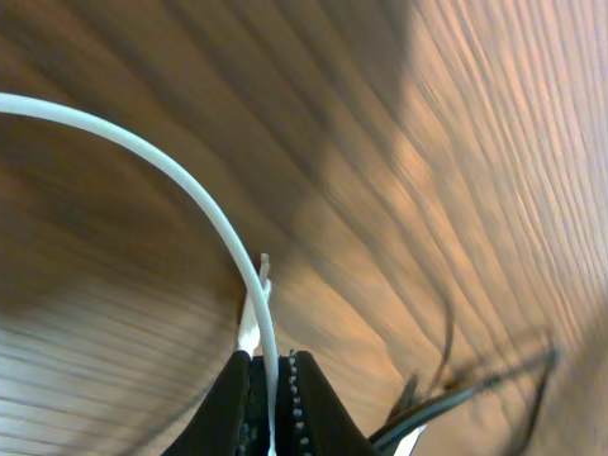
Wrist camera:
Q1. Please estimate how far point (137, 371) lies from point (308, 112).
a. 15.0 centimetres
b. 7.8 centimetres
c. 28.8 centimetres
d. 4.1 centimetres
A1. b. 7.8 centimetres

Q2. What's the camera's distance to point (308, 112)?
a. 10.2 centimetres
b. 6.5 centimetres
A2. a. 10.2 centimetres

Q3. Check if point (408, 370) is closer to camera than point (137, 371).
a. No
b. Yes
A3. a. No

Q4. Assess if point (53, 328) is at a larger distance from the camera than point (310, 314).
a. No
b. Yes
A4. a. No

